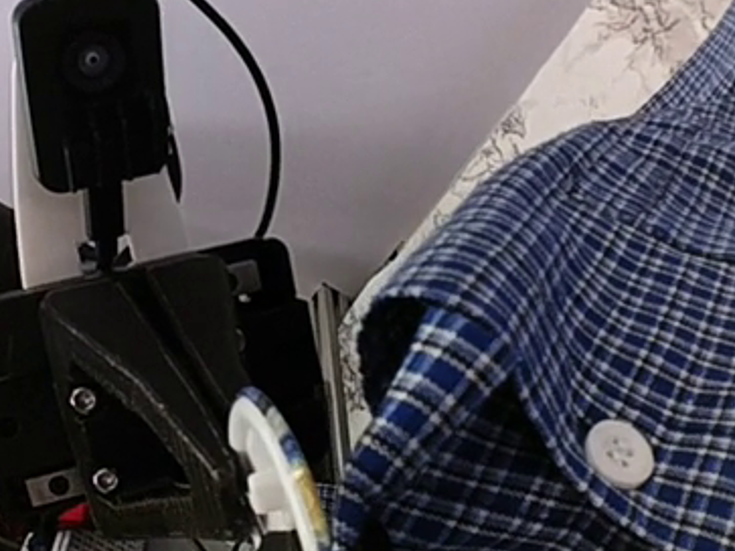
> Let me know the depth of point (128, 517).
15.5 centimetres.
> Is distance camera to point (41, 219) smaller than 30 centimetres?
Yes.
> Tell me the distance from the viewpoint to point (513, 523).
11.0 centimetres.
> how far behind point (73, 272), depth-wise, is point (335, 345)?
41.4 centimetres.
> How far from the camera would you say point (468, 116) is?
58.7 centimetres.
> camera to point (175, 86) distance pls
54.2 centimetres.
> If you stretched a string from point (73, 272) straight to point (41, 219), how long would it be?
1.8 centimetres.
